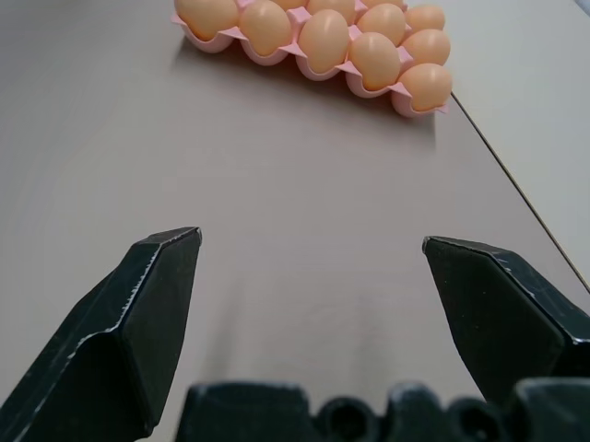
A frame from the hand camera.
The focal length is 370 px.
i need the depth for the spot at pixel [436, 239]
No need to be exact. Estimated at 10 centimeters.
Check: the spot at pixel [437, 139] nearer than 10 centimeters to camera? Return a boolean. False
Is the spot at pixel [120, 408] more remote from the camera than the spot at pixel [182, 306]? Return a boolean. False
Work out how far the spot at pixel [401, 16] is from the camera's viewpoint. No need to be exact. 31 centimeters, roughly.
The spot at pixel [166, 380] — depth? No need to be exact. Roughly 7 centimeters.
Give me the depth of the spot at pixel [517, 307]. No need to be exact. It's 7 centimeters away.
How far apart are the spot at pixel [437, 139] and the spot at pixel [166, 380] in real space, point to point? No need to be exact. My estimate is 30 centimeters.
